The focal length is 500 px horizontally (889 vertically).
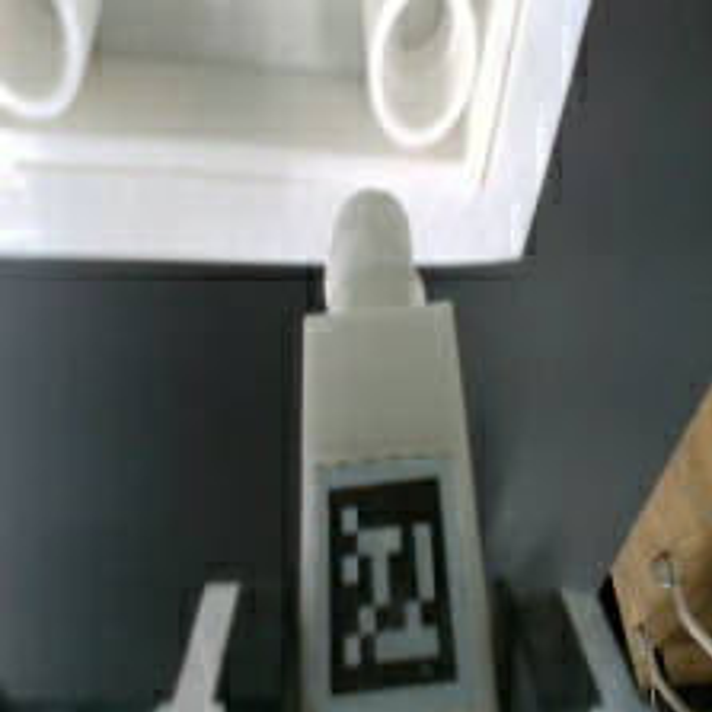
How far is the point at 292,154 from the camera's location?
0.16 m

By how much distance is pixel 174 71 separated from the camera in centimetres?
16.8

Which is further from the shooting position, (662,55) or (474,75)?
(662,55)

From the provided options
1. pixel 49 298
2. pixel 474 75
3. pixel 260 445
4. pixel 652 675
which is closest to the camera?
pixel 474 75

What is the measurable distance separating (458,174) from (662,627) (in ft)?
7.49

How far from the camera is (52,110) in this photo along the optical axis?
144 mm

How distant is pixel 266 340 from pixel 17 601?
0.661 ft

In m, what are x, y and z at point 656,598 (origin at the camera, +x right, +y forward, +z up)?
(1.130, 1.893, -0.514)

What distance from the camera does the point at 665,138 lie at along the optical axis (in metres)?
0.20

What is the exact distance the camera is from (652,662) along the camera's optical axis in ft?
6.68

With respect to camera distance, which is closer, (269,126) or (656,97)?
(269,126)

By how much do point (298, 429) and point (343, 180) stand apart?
4.46 inches

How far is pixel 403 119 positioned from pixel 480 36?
27mm

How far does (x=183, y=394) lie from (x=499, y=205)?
0.15 metres

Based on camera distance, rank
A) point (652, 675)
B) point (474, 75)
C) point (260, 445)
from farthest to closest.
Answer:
point (652, 675) → point (260, 445) → point (474, 75)

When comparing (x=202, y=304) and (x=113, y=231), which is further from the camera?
(x=202, y=304)

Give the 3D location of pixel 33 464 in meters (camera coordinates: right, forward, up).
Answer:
(-0.160, 0.254, -0.030)

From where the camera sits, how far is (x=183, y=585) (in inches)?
12.45

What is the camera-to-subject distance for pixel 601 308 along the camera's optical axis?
239mm

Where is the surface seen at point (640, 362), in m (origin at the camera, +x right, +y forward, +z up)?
(0.147, 0.260, -0.002)

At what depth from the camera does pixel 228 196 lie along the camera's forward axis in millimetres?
161

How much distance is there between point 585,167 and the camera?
20.3 cm

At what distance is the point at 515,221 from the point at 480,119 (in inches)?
1.19
